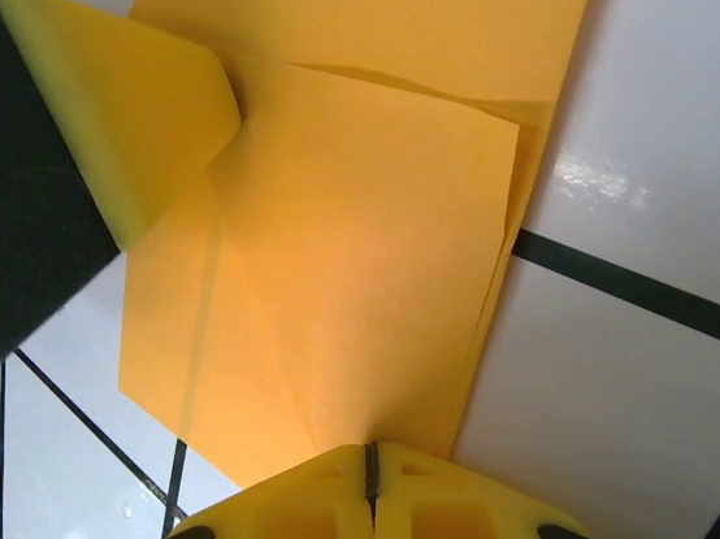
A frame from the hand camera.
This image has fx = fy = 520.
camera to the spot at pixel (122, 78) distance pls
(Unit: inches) 2.9
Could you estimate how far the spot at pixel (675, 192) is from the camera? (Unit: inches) 2.4
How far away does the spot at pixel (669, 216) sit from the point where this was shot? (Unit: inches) 2.5
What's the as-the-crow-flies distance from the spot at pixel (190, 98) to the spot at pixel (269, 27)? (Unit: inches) 0.8
